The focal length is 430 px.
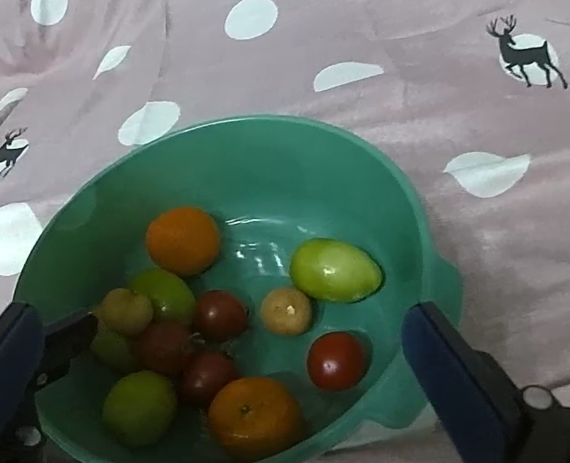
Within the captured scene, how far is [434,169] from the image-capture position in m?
0.293

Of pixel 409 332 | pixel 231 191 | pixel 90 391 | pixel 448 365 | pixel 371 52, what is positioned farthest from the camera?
pixel 371 52

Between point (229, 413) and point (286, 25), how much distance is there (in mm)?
435

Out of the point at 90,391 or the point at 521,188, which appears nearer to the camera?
the point at 90,391

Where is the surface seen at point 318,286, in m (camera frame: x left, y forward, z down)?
(-0.018, 0.233, 0.030)

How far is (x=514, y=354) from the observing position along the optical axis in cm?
20.3

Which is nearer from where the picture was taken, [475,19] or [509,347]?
[509,347]

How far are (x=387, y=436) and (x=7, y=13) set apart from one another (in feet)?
2.370

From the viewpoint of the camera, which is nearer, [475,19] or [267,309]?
[267,309]

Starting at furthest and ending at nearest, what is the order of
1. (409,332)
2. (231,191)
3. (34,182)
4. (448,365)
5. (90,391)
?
(34,182) → (231,191) → (90,391) → (409,332) → (448,365)

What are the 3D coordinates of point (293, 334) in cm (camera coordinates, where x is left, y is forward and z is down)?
(-0.5, 22.7, 5.5)

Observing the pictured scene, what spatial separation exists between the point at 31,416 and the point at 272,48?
0.439 metres

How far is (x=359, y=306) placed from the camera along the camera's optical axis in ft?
0.774

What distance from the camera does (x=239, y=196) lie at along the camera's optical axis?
0.279 metres

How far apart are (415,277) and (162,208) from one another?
17.1 centimetres

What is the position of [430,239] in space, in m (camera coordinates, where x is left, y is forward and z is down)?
(-0.059, 0.167, 0.004)

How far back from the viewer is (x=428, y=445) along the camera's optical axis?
0.178 meters

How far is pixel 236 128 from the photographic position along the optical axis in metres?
0.254

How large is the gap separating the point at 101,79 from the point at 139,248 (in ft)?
1.064

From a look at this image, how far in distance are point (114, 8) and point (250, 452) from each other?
1.913 ft

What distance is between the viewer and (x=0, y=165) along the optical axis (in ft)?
1.395

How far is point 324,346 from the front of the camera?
0.207m

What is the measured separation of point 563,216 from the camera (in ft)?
0.832
